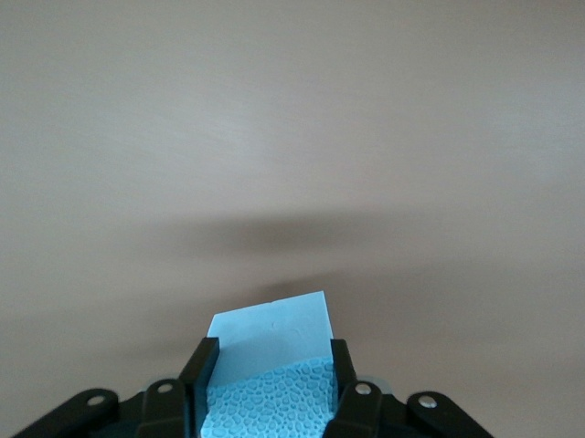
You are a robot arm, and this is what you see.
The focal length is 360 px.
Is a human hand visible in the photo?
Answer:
No, none is visible.
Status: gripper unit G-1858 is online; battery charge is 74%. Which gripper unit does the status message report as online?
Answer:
The status message reports that gripper unit G-1858 is online.
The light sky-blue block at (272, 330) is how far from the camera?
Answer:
16.1 centimetres
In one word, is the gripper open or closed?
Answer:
Closed
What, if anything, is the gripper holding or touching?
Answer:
A light blue object with a bumpy face.
